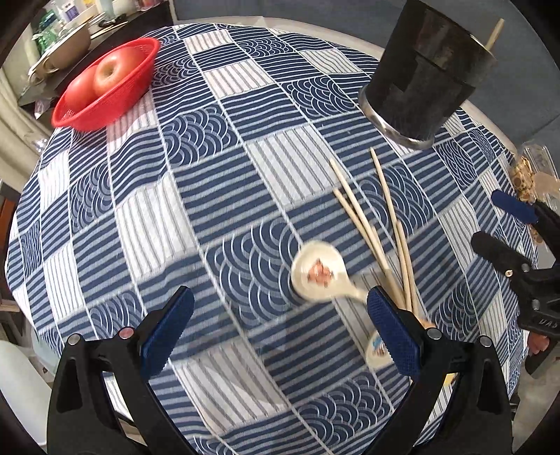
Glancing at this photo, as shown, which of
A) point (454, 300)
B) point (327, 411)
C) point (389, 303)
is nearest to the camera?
point (389, 303)

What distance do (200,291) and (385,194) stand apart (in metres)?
0.179

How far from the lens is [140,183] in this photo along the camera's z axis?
17.0cm

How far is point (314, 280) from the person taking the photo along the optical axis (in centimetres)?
15.6

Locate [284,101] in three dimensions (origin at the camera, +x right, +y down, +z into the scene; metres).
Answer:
(0.006, -0.138, 0.207)

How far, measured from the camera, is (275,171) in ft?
0.598

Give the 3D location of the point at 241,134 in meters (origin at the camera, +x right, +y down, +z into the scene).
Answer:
(-0.036, -0.090, 0.191)

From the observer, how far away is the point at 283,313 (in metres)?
0.152

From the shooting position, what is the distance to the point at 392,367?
14.2cm

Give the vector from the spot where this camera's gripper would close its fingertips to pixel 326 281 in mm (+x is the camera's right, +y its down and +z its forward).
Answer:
(36, 6, 26)

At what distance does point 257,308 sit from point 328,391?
3.67 inches

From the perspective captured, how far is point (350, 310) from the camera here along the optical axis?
0.155 metres

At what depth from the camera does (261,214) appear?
0.560ft

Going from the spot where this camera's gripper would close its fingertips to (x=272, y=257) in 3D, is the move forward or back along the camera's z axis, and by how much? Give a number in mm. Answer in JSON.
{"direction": "forward", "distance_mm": 32}

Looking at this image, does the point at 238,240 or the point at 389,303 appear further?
the point at 238,240

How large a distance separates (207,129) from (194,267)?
133mm

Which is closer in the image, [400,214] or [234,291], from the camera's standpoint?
[234,291]

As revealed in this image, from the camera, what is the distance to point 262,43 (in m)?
0.249

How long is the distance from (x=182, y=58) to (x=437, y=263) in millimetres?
430

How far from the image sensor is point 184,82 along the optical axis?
21.2cm

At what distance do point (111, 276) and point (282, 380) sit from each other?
0.553ft

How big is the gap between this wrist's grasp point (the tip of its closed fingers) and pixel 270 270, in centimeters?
3.0

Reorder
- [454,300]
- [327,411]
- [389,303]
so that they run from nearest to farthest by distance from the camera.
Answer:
1. [389,303]
2. [327,411]
3. [454,300]

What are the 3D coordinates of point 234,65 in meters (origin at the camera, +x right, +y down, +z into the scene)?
(-0.059, -0.217, 0.225)

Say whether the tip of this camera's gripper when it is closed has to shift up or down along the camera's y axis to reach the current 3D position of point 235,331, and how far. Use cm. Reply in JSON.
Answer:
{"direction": "down", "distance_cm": 4.2}

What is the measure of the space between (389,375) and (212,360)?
15.2cm

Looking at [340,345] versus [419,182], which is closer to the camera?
[340,345]
